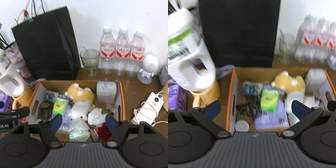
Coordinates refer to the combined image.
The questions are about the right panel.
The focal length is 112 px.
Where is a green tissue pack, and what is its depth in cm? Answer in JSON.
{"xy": [269, 99], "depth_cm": 32.1}
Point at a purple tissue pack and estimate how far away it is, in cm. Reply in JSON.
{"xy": [174, 97], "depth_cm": 27.0}
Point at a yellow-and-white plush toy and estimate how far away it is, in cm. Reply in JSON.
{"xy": [291, 84], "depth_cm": 32.7}
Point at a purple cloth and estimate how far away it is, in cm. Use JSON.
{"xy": [270, 118], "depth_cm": 30.2}
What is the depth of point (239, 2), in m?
0.263
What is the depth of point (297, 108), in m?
0.119
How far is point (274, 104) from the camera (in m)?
0.311
